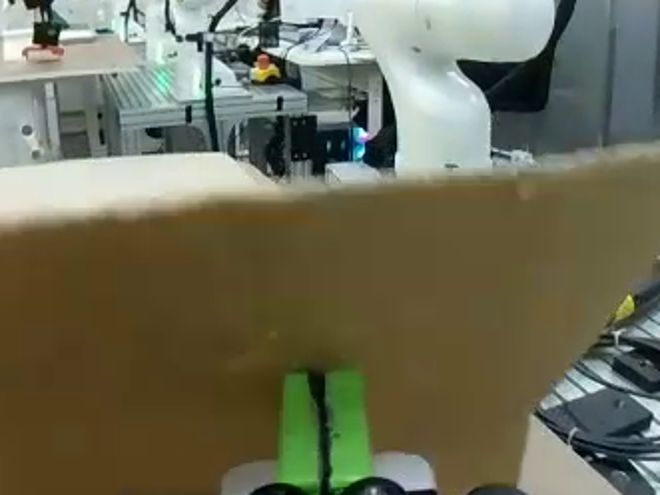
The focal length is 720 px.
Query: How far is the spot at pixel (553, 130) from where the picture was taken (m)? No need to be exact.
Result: 3.97 m
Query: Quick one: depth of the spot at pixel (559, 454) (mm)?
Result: 381 mm
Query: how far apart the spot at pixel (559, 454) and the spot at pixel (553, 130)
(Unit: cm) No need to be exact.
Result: 385 cm
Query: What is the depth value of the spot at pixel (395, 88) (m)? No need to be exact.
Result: 0.82 m
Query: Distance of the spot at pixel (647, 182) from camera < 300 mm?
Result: yes
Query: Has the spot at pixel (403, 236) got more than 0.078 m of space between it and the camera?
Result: yes
